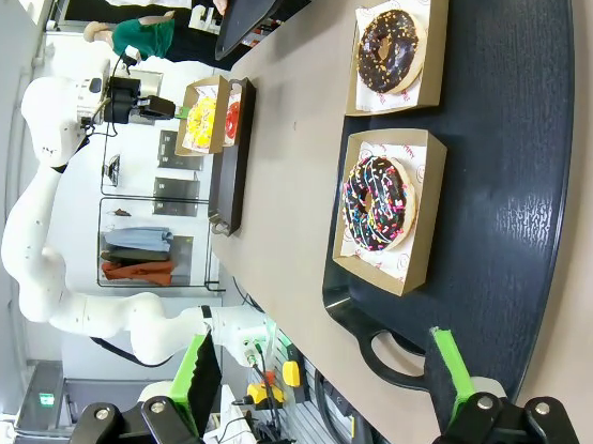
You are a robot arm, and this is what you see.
[request] Given pixel <226, 233> and pixel <490, 276>, return the one closer to the camera.
[reply] Pixel <490, 276> is closest.
[request] Given pixel <124, 292> and pixel <439, 24>, return the one closer to the camera.
[reply] Pixel <439, 24> is closest.
[request] Given pixel <25, 81> and pixel <376, 379>, return the one closer to the camera.
[reply] Pixel <376, 379> is closest.
[request] Give me the depth of pixel <70, 55>. No need to be exact.
[reply] I'd estimate 3653 millimetres.
[request] Estimate the real-world distance between pixel <25, 81> and pixel <439, 24>. No need to be exact.
[reply] Approximately 4534 millimetres.
